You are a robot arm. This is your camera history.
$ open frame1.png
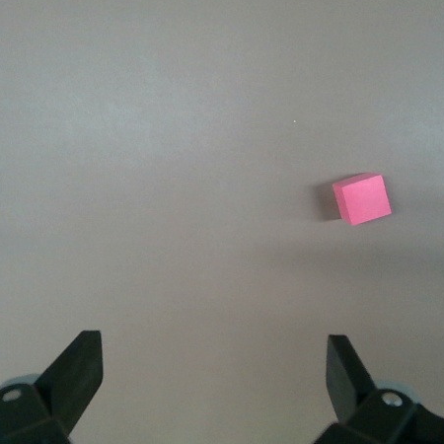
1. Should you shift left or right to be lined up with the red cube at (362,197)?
Right.
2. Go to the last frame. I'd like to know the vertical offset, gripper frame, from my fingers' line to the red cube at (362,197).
4.8 centimeters up.
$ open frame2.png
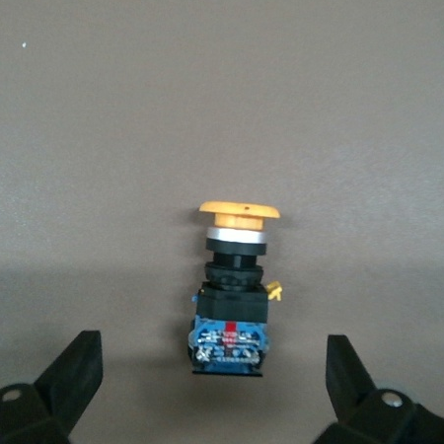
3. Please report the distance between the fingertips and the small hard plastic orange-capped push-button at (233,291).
About 2.9 centimeters.
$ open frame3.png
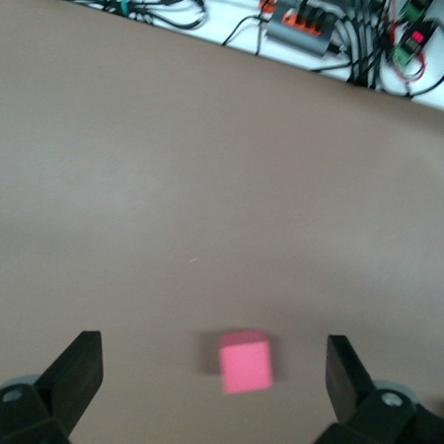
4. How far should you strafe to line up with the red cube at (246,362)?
1.9 centimeters right.
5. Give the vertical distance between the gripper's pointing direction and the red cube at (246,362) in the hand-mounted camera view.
16.1 centimeters down.
